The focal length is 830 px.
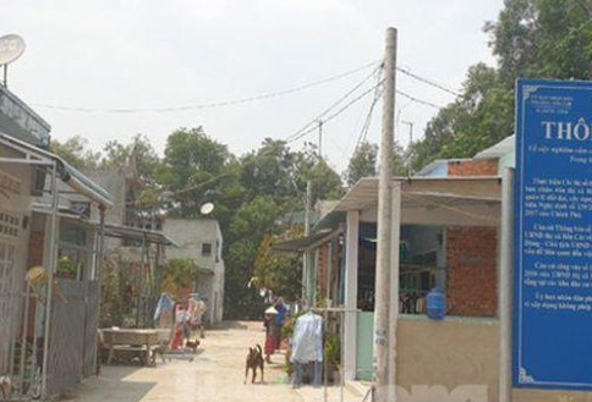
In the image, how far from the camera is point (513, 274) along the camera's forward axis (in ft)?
17.2

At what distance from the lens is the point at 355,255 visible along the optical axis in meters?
14.5

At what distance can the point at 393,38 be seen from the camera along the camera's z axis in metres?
11.9

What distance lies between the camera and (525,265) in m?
5.23

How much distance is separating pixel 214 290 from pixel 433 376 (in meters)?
33.6

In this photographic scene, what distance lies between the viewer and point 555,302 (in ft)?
17.1

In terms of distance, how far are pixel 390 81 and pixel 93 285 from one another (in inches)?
285

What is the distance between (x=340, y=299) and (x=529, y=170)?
1310cm

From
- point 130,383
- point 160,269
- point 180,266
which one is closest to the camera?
point 130,383

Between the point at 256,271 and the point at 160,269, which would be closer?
the point at 160,269

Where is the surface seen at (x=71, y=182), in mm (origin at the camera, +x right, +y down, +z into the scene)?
(-3478, -286, 13049)

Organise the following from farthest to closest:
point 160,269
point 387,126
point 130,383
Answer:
point 160,269
point 130,383
point 387,126

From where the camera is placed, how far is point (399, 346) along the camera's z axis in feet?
40.1

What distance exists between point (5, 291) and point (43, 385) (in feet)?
9.64

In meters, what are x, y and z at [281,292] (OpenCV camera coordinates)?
(-0.62, 4.09, 37.32)

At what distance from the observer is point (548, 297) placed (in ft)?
17.1

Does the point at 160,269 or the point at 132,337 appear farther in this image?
the point at 160,269

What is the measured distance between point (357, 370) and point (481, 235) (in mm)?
3355

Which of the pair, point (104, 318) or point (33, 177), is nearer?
point (33, 177)

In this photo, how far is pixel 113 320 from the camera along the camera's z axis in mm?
23299

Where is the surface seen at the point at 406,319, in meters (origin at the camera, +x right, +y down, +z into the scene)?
(1.64, 1.76, 12.37)

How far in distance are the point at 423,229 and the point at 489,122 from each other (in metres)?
16.9

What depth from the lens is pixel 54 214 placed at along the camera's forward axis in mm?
12096
